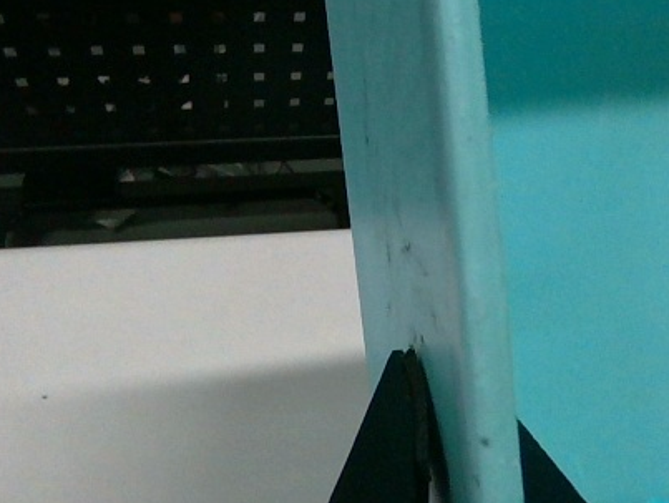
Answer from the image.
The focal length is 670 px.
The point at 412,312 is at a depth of 9.1 cm.
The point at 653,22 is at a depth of 16.3 cm.
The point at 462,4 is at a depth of 5.7 cm.
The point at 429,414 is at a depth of 8.7 cm.
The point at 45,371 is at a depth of 33.1 cm.
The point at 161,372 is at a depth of 33.3 cm.
